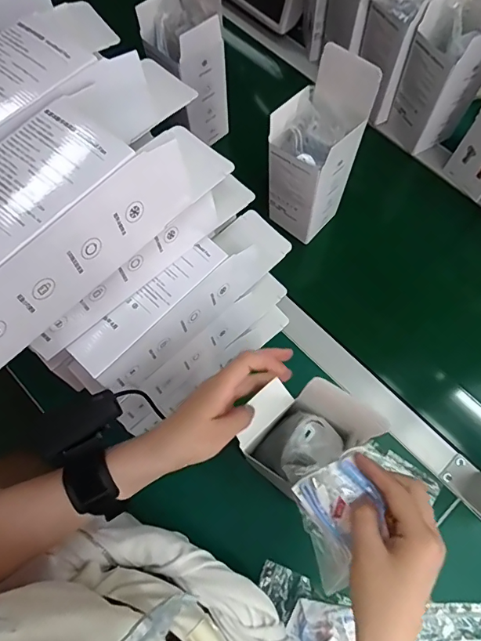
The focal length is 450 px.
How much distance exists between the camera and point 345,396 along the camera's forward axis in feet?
1.252

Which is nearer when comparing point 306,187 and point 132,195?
point 132,195

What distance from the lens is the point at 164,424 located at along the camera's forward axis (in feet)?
1.207

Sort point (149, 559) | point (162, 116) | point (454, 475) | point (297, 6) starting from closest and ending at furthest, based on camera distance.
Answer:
point (162, 116)
point (149, 559)
point (454, 475)
point (297, 6)

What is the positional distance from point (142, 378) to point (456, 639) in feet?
1.432

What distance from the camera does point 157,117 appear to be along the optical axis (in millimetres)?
372

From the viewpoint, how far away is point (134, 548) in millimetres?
420

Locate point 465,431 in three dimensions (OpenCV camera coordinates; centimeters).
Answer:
(55.2, 27.2, 109.9)

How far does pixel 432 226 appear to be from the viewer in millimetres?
745

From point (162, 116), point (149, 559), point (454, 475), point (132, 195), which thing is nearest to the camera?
point (132, 195)

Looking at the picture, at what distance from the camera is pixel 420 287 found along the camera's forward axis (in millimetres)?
773

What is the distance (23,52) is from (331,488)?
0.389 m

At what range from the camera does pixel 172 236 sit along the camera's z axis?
38.5 cm

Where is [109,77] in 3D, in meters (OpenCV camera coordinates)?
(-0.092, -0.171, 0.315)

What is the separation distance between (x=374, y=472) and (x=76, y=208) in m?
0.276

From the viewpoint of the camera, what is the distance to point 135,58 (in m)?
0.328

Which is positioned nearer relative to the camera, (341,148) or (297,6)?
(341,148)

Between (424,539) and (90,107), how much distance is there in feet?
1.222

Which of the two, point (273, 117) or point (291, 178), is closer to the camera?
point (273, 117)

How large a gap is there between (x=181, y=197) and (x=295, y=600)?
17.84 inches

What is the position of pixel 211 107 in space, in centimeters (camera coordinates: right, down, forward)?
(-4.2, -30.5, 64.3)

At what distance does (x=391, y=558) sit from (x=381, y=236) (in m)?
0.589

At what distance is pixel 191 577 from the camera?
415 millimetres
